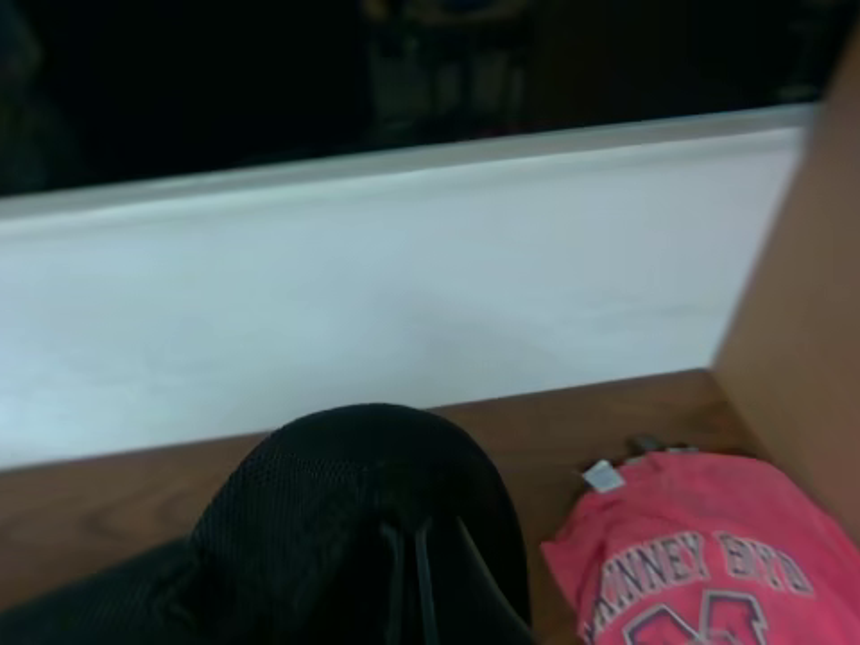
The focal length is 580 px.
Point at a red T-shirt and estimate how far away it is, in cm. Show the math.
Position in the image: (701, 558)
Endpoints: (543, 549), (855, 549)
Size in pixels = 855 - 543 = 312 px
Actual size ~ 33.0 cm
Depth = focal length * actual size / size in pixels = 580 * 33.0 / 312 = 61.3 cm
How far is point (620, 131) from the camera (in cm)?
63.7
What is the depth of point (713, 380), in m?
0.86
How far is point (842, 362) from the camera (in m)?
0.62
